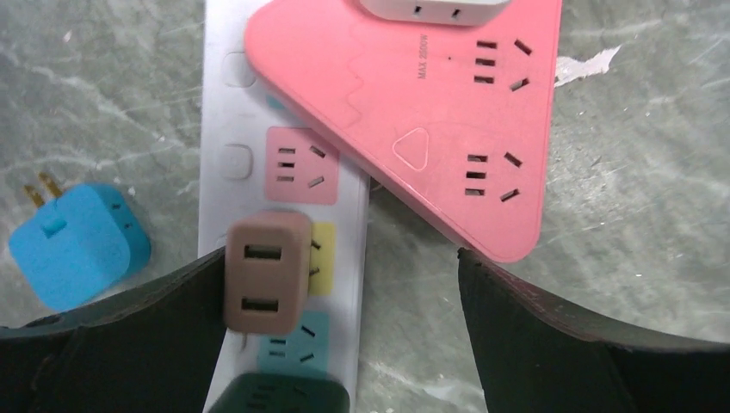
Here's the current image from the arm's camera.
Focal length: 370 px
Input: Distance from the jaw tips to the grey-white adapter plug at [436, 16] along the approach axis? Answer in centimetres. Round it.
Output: Counting only the direction the gripper points, the grey-white adapter plug at [436, 16] is ahead of the jaw tips by 5 cm.
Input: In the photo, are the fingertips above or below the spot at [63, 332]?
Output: The fingertips appear above the spot at [63, 332] in the photo.
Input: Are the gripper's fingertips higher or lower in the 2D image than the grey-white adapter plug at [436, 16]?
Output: The gripper's fingertips are lower in the 2D image.
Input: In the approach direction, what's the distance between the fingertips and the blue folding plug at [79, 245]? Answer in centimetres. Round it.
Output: To be level with the blue folding plug at [79, 245], the gripper must still advance 3 cm.
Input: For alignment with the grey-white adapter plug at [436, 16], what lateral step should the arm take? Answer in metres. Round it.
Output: I need to move sideways to line up with the grey-white adapter plug at [436, 16], and the move is 0.03 m right.
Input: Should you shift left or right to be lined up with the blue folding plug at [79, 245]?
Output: The side of the gripper that the blue folding plug at [79, 245] is on is the left.
